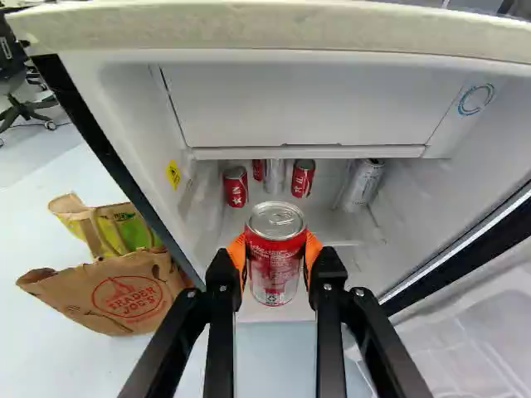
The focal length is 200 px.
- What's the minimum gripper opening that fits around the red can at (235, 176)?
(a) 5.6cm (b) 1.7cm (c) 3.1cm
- a
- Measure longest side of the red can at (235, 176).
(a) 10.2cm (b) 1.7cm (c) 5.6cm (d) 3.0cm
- a
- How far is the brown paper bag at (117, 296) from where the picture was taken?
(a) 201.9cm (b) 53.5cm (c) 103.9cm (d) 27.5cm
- b
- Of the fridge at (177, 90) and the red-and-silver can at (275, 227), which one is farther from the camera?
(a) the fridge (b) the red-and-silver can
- a
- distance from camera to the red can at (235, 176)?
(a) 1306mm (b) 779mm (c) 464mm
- c
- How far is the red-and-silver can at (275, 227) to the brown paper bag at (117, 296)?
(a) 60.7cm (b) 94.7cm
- a
